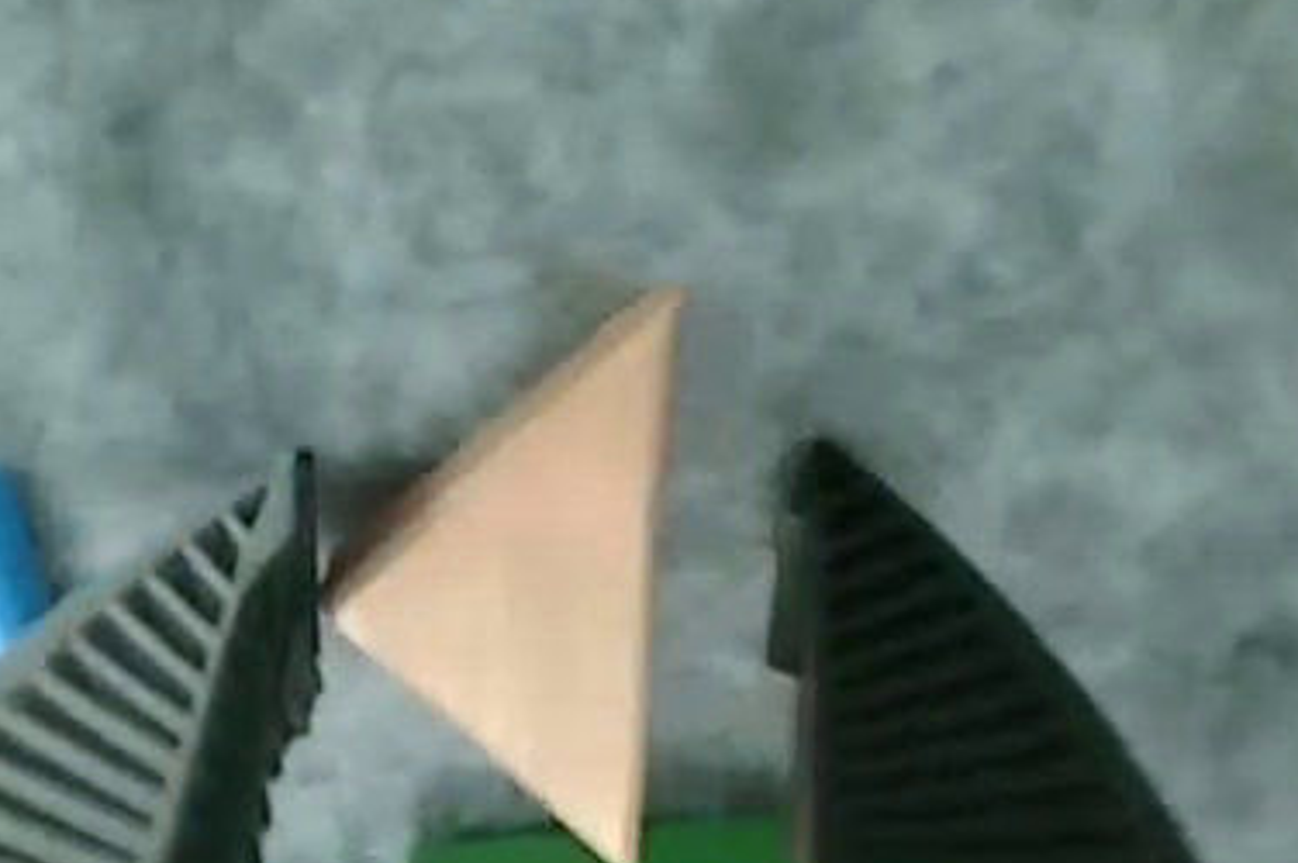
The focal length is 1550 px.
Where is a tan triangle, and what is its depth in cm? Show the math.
Position in the image: (522, 588)
Edges: (335, 556), (649, 581)
Apparent size = √((649 - 335)² + (581 - 556)²) = 315 px
Actual size ≈ 2.4 cm
Distance from the camera = focal length · actual size / apparent size = 1550 · 2.4 / 315 = 11.8 cm
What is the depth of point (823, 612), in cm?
10.4
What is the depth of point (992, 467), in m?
0.118
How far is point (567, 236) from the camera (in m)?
0.108
